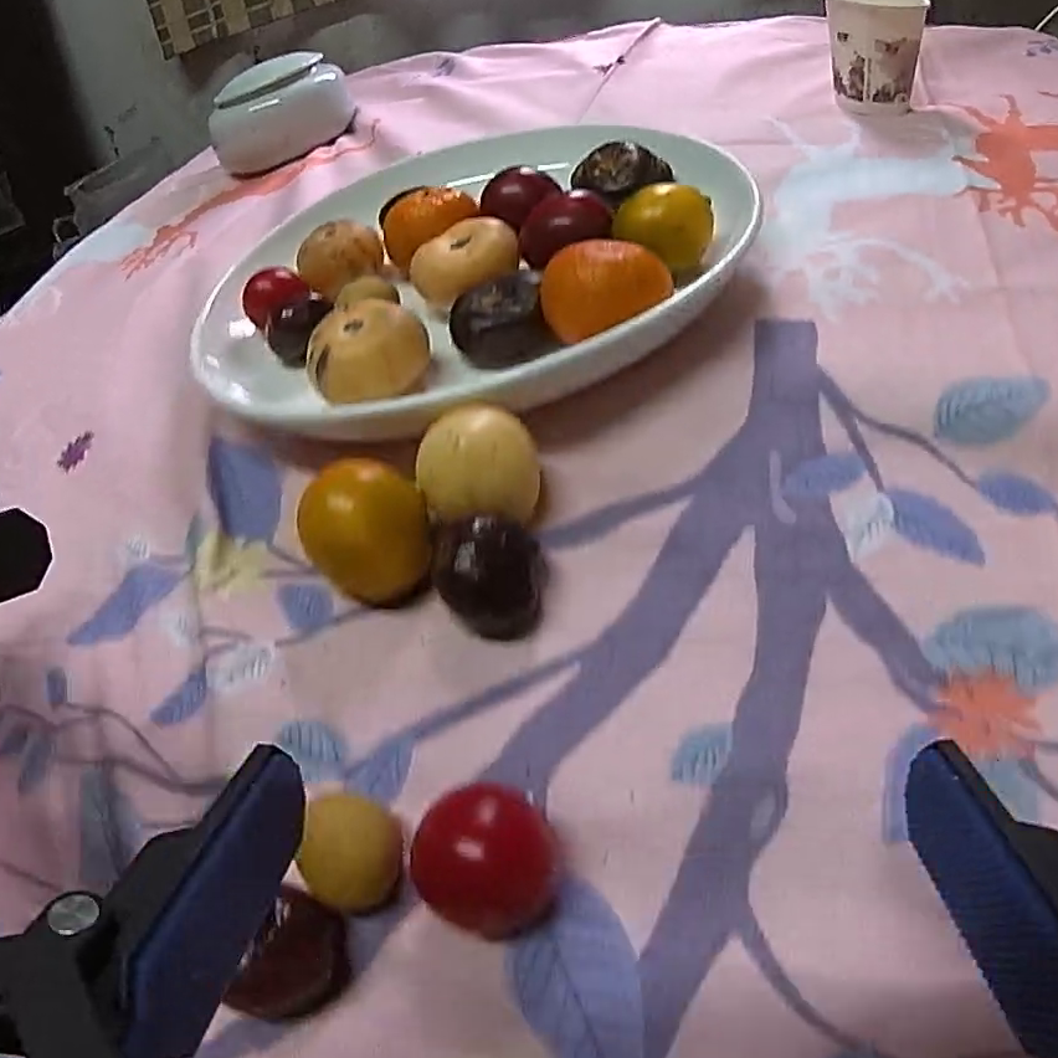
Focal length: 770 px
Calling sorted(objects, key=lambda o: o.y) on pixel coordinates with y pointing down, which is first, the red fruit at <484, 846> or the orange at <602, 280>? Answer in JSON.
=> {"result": "the orange"}
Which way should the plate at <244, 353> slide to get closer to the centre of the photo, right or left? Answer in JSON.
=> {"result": "right"}
